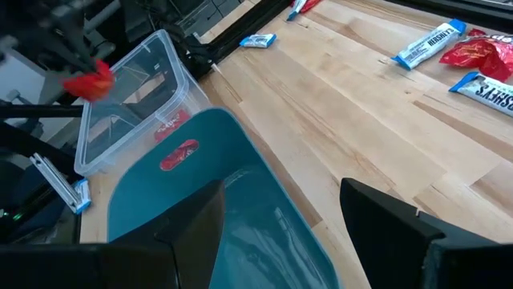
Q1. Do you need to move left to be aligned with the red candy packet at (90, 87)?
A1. Yes

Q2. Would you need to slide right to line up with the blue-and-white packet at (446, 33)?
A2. Yes

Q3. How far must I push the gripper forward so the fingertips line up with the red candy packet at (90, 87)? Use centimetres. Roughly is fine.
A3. I'd say 25 centimetres.

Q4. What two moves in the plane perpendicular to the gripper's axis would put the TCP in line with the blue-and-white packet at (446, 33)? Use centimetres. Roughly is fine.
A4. Go 23 centimetres right and 7 centimetres up.

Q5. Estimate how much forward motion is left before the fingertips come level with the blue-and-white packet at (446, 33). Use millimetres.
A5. About 272 millimetres, forward only.

